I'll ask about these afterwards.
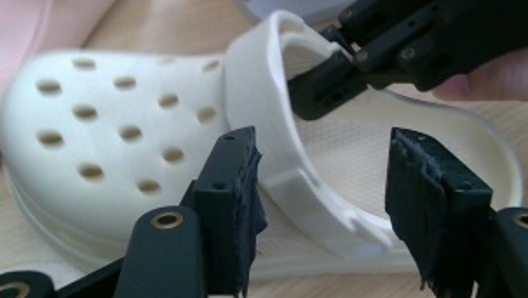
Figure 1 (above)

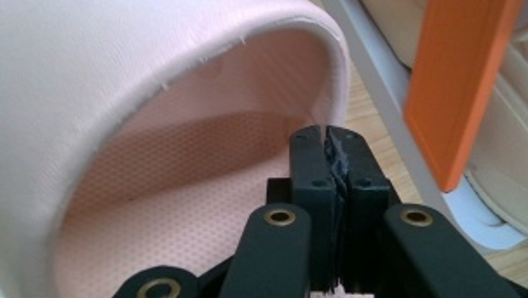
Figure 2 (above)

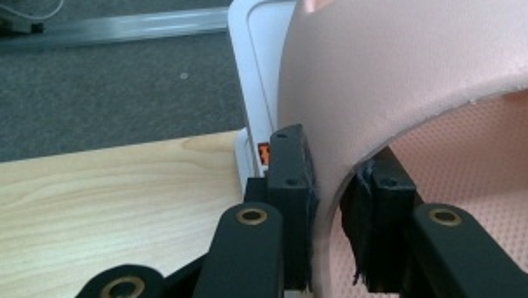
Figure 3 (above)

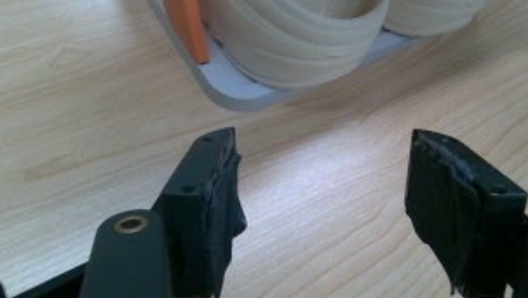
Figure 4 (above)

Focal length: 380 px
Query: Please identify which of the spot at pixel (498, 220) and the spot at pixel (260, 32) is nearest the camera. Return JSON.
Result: {"answer": "spot at pixel (498, 220)"}
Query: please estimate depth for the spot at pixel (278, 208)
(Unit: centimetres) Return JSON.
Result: {"answer_cm": 19.0}
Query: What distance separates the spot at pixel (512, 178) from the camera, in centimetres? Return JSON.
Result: {"answer_cm": 23.2}
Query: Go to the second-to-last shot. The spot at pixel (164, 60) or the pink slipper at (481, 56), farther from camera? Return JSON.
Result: {"answer": "spot at pixel (164, 60)"}
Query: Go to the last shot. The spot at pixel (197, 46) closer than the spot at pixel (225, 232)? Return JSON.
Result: {"answer": false}
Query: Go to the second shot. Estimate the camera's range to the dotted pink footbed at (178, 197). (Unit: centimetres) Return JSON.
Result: {"answer_cm": 13.7}
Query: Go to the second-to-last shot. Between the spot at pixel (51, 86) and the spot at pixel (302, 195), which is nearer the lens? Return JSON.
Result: {"answer": "spot at pixel (302, 195)"}
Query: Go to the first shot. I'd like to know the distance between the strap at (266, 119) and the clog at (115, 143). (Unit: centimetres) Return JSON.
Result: {"answer_cm": 6.9}
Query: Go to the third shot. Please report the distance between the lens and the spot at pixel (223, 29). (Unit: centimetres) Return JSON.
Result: {"answer_cm": 117.0}
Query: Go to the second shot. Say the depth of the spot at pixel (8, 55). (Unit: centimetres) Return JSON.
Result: {"answer_cm": 7.9}
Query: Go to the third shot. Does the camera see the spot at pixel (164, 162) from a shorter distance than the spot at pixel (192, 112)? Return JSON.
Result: {"answer": true}
